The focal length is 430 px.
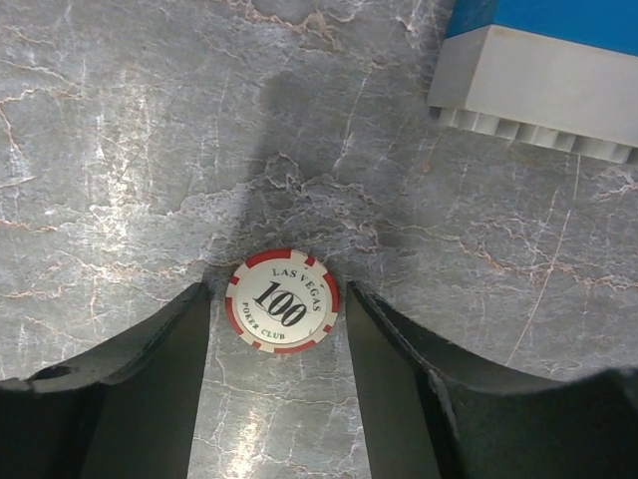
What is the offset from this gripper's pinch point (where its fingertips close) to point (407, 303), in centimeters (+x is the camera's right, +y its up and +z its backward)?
(4.6, -0.5, -0.9)

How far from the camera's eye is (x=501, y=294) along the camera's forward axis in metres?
0.159

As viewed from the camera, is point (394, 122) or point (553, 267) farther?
point (553, 267)

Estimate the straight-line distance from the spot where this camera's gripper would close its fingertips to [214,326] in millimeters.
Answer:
29

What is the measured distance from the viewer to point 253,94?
0.429 feet

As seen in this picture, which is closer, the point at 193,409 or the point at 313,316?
the point at 193,409

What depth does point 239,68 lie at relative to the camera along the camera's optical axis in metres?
0.128

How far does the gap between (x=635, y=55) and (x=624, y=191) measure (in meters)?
0.060

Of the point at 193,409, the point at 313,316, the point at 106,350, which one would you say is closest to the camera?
the point at 106,350

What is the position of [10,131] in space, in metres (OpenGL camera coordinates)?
(-0.098, 0.034, -0.128)

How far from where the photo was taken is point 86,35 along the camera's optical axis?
0.399ft

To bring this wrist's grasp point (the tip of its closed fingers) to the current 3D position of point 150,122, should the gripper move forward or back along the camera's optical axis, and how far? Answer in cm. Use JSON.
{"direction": "back", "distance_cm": 1.8}

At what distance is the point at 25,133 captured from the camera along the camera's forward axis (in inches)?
5.07

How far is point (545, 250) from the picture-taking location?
15.5 cm

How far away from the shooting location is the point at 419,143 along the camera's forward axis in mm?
140

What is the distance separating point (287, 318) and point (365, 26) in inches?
3.69

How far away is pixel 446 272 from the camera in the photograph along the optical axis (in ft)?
0.508

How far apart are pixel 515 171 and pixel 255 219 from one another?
0.086 m

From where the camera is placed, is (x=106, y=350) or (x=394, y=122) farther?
(x=394, y=122)

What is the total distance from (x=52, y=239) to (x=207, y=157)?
6.2cm

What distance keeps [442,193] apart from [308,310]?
0.193 feet

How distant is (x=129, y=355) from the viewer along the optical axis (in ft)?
0.262

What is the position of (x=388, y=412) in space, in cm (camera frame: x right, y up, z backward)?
(1.5, -3.8, -9.5)

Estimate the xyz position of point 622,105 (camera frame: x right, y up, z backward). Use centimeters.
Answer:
(7.2, 3.2, -10.8)

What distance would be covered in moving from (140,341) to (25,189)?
84 mm

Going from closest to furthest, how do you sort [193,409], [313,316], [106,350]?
1. [106,350]
2. [193,409]
3. [313,316]

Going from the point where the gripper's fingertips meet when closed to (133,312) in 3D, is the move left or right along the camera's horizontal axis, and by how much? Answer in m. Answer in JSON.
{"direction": "left", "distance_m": 0.054}
